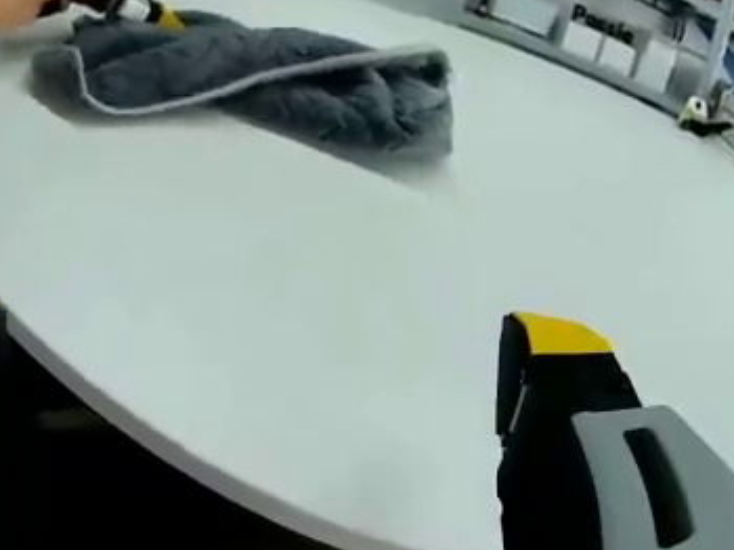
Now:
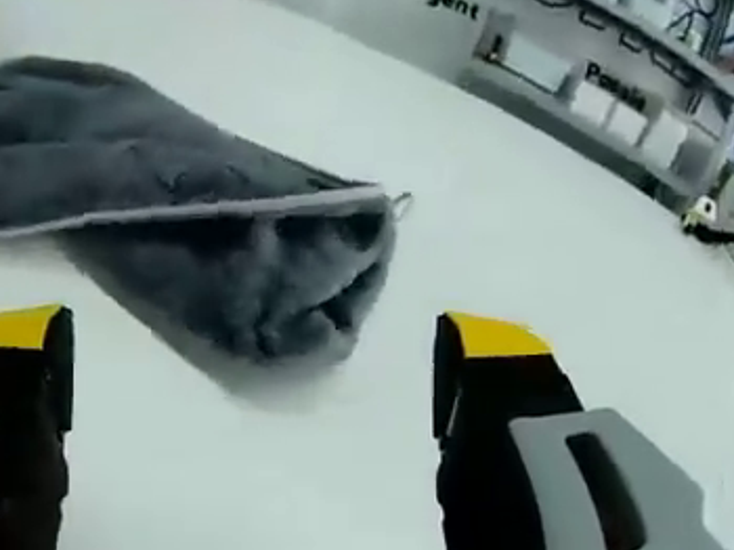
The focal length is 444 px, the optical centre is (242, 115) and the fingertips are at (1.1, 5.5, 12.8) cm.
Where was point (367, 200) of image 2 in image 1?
[433, 53]
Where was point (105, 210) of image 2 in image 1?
[267, 71]
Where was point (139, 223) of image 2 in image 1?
[291, 77]
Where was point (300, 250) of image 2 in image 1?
[398, 86]
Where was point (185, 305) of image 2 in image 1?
[335, 122]
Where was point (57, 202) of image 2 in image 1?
[225, 73]
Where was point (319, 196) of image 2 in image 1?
[403, 50]
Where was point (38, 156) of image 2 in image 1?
[203, 41]
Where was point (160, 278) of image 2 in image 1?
[311, 109]
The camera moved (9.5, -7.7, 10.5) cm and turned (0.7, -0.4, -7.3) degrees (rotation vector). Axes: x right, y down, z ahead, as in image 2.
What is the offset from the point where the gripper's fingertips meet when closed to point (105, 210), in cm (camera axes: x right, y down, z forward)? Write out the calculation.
Same point in image 1: (267, 71)
Lens distortion: small
Corrected for the turn = (267, 71) rotated by (-0.7, 0.4, 7.3) degrees = (275, 80)
Shift in x = 275 - 105 = 170 px
Pixels from centre = 275 - 242 = 33 px
Depth = (focal length · move right - pixels from centre · move ahead) / shift = (444 · 9.5 - 33 · 10.5) / 170 = (4218 - 346.5) / 170 = 3871.5 / 170 = 22.8 cm
Right of the camera ≈ -7.4 cm
Down from the camera ≈ 5.2 cm
Offset = (right, down, depth) - fingertips = (-7.4, 5.2, 22.8) - (1.1, 5.5, 12.8) = (-8.5, -0.3, 10.0) cm
Between the fingers? no
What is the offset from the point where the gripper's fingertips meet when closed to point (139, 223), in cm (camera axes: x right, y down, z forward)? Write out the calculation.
Same point in image 1: (291, 77)
Lens distortion: small
Corrected for the turn = (291, 77) rotated by (-0.7, 0.4, 7.3) degrees = (298, 89)
Shift in x = 298 - 139 = 159 px
Pixels from centre = 298 - 242 = 56 px
Depth = (focal length · move right - pixels from centre · move ahead) / shift = (444 · 9.5 - 56 · 10.5) / 159 = (4218 - 588) / 159 = 3630 / 159 = 22.8 cm
Right of the camera ≈ -5.5 cm
Down from the camera ≈ 5.8 cm
Offset = (right, down, depth) - fingertips = (-5.5, 5.8, 22.8) - (1.1, 5.5, 12.8) = (-6.6, 0.3, 10.0) cm
Between the fingers? no
